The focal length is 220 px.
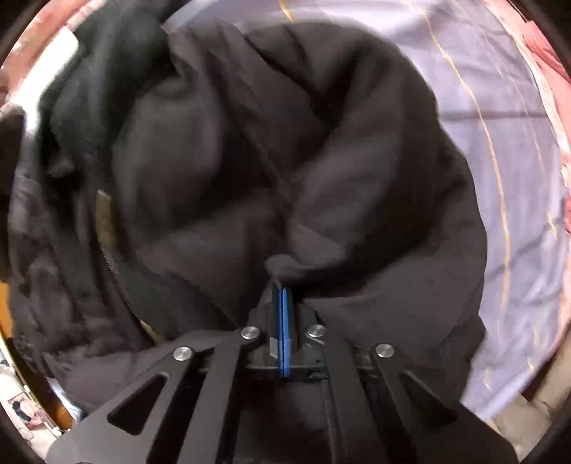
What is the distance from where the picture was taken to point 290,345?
7.2 cm

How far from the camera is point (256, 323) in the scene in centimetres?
8.5

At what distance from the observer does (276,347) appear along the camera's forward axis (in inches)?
2.84

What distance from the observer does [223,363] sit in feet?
0.197

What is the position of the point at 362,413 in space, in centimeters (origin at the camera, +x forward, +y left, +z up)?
(3.9, -2.0, -4.4)

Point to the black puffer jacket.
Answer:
(271, 171)

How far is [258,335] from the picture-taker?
74 millimetres

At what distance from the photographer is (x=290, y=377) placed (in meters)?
0.064

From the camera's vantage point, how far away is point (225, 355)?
2.52 inches

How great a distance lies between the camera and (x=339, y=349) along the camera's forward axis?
0.216 ft

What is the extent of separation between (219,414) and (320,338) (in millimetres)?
44

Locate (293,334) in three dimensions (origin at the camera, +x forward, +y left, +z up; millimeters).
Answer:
(77, -4, -37)
